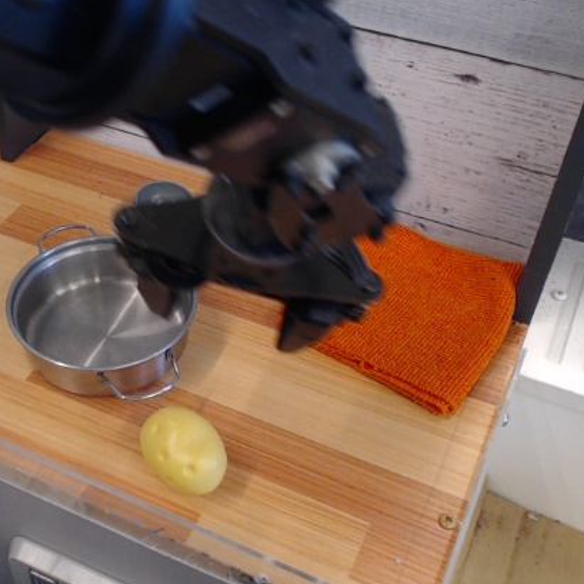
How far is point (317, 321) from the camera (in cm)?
33.0
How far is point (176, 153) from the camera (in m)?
0.19
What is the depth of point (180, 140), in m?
0.19
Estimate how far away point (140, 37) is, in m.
0.14
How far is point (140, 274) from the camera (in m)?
0.33
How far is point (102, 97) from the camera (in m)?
0.15
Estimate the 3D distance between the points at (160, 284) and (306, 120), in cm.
15.3
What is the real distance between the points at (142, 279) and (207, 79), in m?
0.16
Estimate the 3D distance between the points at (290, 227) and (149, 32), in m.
0.10
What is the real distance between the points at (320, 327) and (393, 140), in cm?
10.0
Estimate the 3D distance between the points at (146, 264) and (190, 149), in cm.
14.3
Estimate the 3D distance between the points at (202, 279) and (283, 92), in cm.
16.9
